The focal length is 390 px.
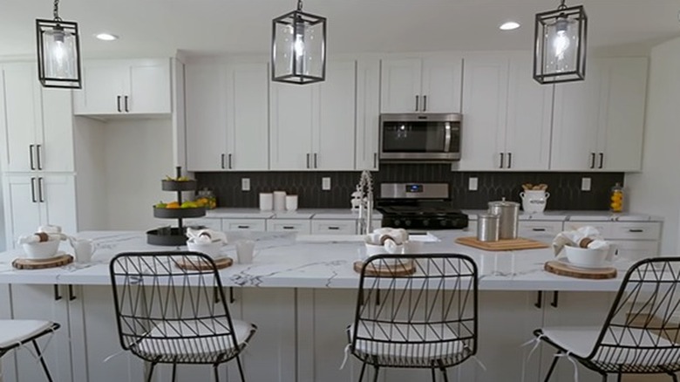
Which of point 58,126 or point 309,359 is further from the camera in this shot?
point 58,126

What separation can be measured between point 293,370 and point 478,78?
3.07 m

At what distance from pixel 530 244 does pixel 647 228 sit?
2.14 metres

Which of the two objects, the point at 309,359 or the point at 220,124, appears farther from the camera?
the point at 220,124

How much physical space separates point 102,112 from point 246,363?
116 inches

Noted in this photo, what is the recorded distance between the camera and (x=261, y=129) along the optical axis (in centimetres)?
385

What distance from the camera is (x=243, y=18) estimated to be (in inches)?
112

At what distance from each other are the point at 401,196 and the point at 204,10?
248cm

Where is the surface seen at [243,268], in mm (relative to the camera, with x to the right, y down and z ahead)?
(-418, 334, 1689)

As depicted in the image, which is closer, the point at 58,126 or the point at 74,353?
the point at 74,353

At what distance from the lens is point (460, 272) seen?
1.58m

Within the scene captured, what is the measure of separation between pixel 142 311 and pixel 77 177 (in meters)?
2.50

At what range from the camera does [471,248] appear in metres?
2.04

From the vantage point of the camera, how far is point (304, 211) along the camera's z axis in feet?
12.8

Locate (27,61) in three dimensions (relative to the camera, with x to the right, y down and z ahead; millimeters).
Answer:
(-2919, -1209, 3641)

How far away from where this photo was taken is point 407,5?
2631mm

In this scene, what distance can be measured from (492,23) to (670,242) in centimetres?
239

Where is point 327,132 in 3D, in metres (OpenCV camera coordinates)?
(-0.12, -0.58, 3.82)

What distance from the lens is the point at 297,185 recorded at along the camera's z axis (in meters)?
4.17

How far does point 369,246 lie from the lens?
1717mm

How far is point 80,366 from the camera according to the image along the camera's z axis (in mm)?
1937
